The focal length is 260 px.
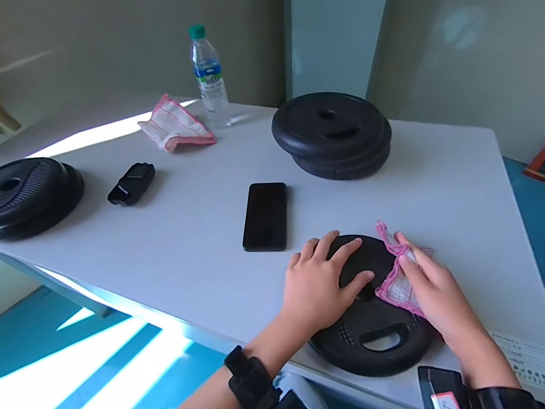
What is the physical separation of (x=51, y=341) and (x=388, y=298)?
137.2 centimetres

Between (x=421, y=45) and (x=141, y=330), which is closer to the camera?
(x=141, y=330)

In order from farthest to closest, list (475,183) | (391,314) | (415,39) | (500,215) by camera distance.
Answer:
(415,39)
(475,183)
(500,215)
(391,314)

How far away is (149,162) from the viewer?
0.589 metres

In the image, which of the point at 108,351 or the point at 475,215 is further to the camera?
the point at 108,351

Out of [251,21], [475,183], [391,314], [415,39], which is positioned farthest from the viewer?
[251,21]

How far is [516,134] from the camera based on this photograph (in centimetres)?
156.7

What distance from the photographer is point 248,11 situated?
1.614m

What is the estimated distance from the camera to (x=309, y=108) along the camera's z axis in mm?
475

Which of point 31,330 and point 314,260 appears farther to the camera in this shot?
point 31,330

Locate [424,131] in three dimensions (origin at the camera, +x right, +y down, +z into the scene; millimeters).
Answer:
(346, -166, 587)

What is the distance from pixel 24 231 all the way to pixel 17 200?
0.220 feet

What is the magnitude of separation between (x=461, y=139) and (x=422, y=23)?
4.146ft

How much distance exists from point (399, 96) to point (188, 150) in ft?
4.876

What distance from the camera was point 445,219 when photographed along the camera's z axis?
1.488 ft

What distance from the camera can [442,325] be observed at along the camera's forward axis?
28.6 centimetres

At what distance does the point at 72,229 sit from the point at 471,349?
0.644 m

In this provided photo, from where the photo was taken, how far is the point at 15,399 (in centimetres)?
100.4

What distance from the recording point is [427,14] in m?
1.379

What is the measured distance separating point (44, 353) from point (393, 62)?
2224mm

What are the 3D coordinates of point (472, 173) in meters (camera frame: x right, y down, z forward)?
(0.376, -0.059, 0.484)

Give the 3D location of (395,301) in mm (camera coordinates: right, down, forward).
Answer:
(152, 120, 319)

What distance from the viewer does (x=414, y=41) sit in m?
1.453
